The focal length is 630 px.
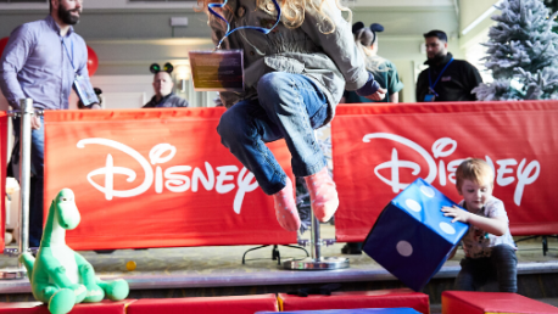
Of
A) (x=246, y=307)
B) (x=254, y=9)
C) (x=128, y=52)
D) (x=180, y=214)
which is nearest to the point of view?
(x=254, y=9)

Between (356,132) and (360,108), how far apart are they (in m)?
0.14

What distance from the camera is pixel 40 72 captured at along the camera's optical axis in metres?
4.16

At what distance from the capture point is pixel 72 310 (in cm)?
260

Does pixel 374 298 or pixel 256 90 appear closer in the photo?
pixel 256 90

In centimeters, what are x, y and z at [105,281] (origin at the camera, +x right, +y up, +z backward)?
(-78, -56, -286)

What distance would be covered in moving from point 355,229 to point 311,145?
1.81 meters

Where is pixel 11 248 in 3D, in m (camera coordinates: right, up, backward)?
(-1.52, -0.52, -3.62)

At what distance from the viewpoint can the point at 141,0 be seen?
10010 mm

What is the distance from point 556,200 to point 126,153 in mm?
2598

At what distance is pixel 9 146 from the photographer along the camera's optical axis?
368 centimetres

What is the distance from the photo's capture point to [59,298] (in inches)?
96.7

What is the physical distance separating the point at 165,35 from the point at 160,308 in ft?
26.0

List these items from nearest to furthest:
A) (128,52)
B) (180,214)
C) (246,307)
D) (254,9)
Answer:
(254,9) < (246,307) < (180,214) < (128,52)

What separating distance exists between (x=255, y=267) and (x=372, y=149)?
99 cm

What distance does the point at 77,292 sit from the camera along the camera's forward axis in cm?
254

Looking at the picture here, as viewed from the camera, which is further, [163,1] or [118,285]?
[163,1]

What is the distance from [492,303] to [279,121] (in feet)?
3.92

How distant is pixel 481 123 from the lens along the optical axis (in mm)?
3852

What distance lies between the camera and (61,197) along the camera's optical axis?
259 centimetres

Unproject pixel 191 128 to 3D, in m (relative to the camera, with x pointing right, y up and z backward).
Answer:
(-0.51, 0.17, -3.73)

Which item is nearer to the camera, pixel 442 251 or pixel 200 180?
pixel 442 251

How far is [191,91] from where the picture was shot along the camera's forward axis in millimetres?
10297
